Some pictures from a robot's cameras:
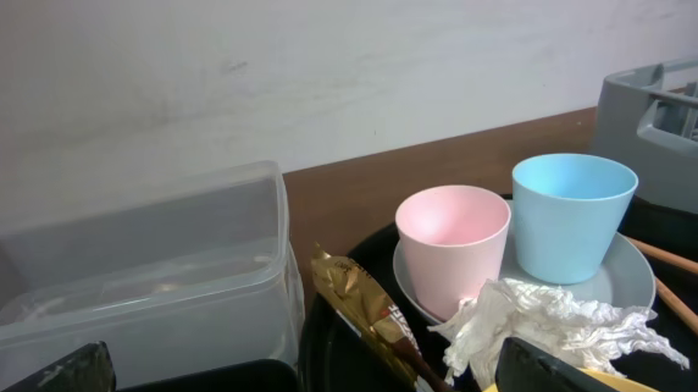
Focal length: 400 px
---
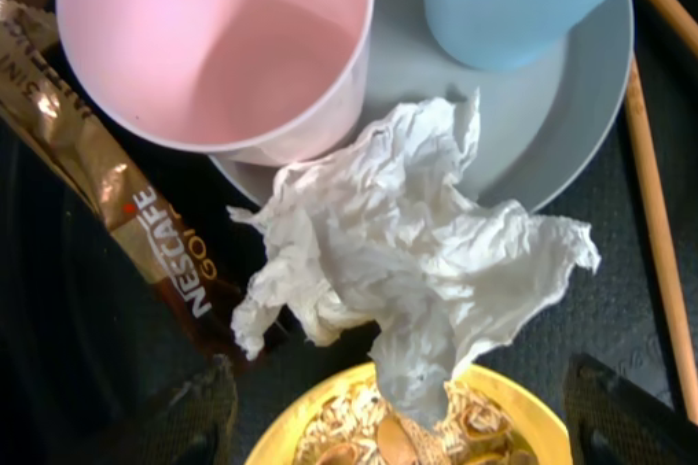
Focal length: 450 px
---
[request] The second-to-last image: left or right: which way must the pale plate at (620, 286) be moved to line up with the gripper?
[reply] left
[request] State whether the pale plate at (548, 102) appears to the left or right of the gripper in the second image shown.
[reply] right
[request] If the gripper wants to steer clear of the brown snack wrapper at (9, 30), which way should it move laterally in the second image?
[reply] right
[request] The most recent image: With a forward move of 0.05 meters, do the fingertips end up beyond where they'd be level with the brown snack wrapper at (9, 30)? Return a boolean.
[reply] false
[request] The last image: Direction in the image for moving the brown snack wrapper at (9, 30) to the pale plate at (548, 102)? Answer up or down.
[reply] down
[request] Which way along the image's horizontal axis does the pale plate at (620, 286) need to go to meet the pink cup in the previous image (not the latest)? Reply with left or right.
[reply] left
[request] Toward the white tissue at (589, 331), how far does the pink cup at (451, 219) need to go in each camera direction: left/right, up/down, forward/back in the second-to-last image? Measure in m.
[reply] right: 0.046 meters, down: 0.063 meters, back: 0.086 meters
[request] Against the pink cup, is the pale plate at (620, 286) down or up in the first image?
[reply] down
